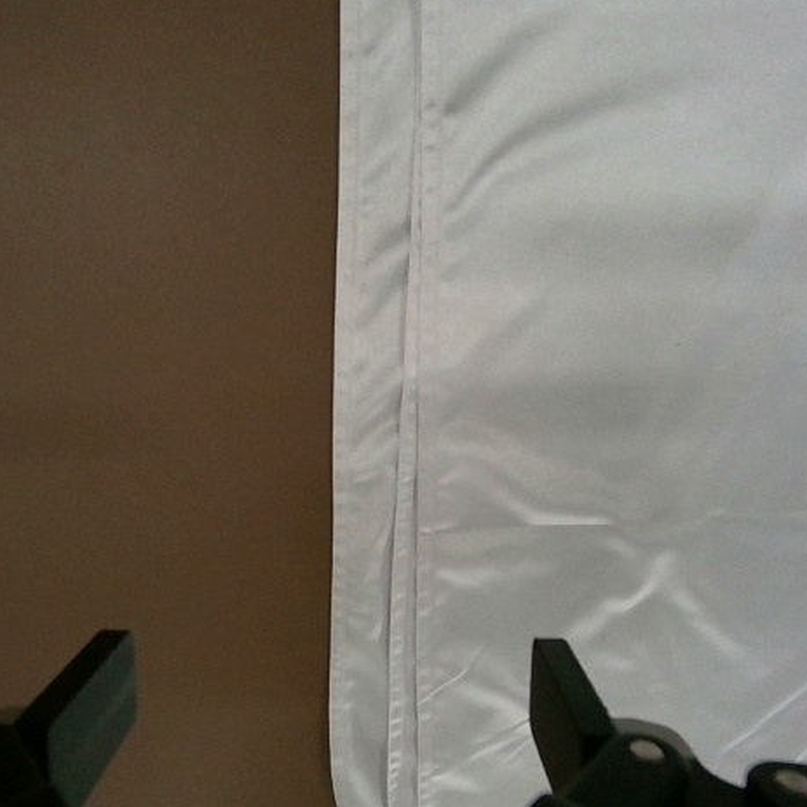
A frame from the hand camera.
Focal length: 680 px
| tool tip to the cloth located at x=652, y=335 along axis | 26 cm |
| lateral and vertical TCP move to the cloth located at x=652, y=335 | right by 18 cm, then up by 9 cm |
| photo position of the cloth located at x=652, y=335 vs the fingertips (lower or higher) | higher |
